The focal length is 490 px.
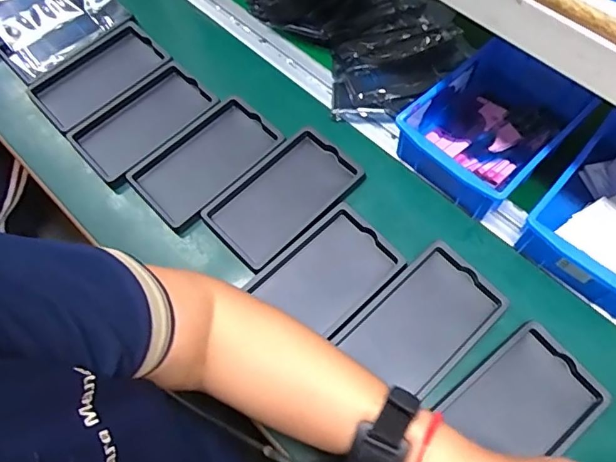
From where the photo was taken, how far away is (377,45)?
597 mm

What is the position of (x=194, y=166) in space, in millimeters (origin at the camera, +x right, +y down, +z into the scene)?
(-130, -74, 562)

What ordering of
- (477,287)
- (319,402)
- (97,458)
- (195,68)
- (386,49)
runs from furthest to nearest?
1. (195,68)
2. (386,49)
3. (477,287)
4. (319,402)
5. (97,458)

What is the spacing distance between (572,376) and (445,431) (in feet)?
0.605

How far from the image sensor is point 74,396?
0.244 meters

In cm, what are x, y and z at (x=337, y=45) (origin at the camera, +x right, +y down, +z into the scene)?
(3.7, -22.9, 60.4)

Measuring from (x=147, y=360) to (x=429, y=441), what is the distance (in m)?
0.184

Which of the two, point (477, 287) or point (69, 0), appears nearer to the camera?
point (477, 287)

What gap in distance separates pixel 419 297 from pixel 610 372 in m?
0.190

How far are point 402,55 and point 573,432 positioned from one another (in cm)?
43.8

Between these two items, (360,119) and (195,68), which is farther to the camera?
(195,68)

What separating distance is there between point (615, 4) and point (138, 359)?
1.248 feet

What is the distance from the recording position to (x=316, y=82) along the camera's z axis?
59.7cm

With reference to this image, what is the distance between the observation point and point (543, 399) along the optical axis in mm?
433

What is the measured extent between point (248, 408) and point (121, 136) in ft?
1.194

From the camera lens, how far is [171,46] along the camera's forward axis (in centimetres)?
67.4

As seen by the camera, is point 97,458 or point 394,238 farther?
point 394,238

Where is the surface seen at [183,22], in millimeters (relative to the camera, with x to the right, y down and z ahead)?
(-169, -283, 664)

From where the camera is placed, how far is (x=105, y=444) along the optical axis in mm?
247

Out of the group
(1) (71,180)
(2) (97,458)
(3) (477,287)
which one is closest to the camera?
(2) (97,458)

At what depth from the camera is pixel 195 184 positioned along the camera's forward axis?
21.99 inches

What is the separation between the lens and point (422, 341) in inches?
17.92

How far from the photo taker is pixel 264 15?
63.1 cm
